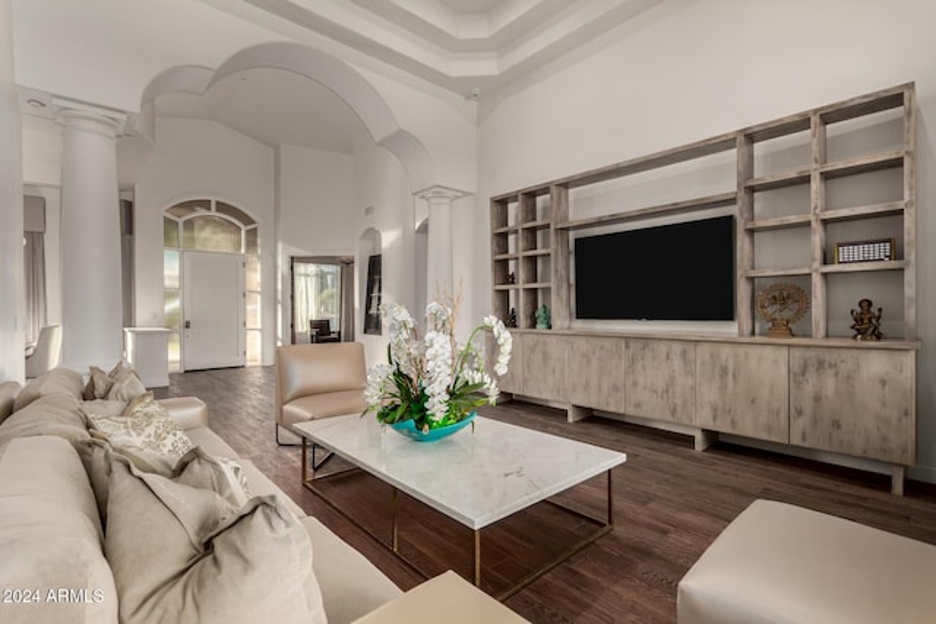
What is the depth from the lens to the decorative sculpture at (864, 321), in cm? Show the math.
Opposite edges: (866, 298), (866, 340)
Real span parallel to the image plane ≈ 26.4 cm
Span in the image = 340 − 298 = 42 px
Focal length ≈ 460 px
Depth = focal length × real span / span in the image = 460 × 26.4 / 42 = 289.1 cm
